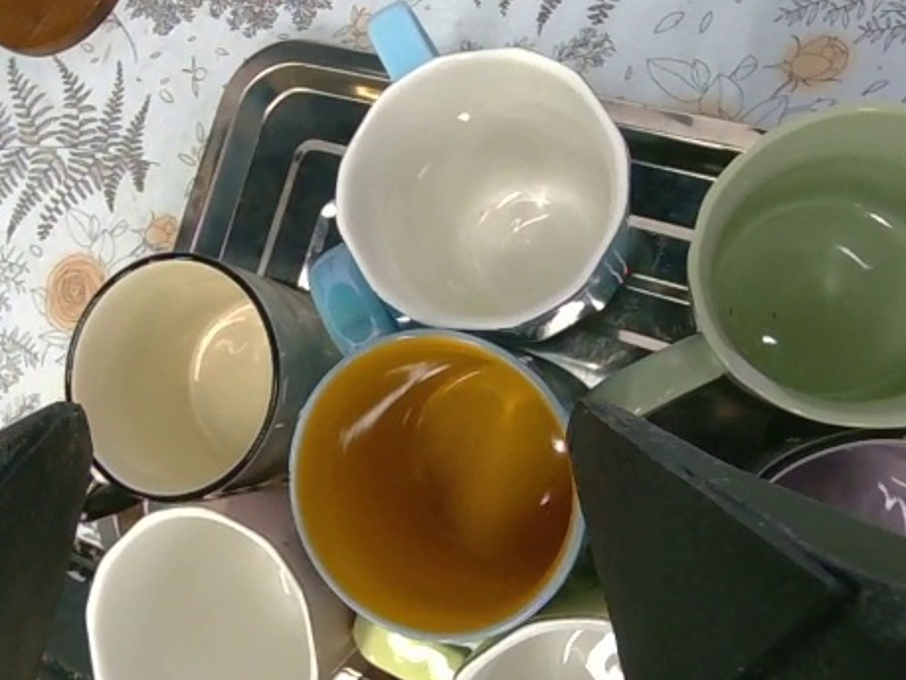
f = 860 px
Stitching this image onto the left end of a panorama, would the pale green mug at [881, 246] sit nearer the stitch line than the far edge?
yes
To approach the pale green mug at [881, 246] from its side facing away from the gripper, should you come in from the right or left, in the camera's view?
right
